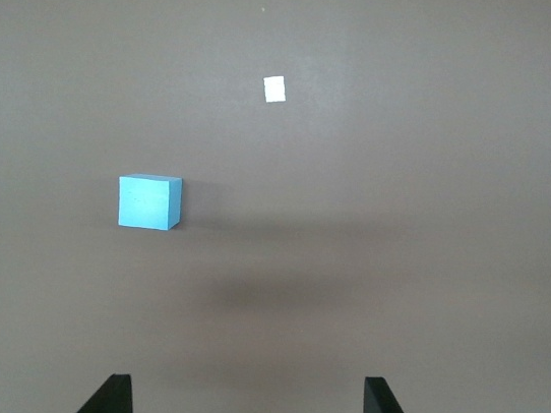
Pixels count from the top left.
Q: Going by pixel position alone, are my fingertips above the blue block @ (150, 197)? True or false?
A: false
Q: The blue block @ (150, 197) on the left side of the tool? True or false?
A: true
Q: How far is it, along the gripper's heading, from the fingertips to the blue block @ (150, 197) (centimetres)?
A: approximately 31.7 centimetres
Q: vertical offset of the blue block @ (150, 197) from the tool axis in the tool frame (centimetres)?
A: 8.0 centimetres up
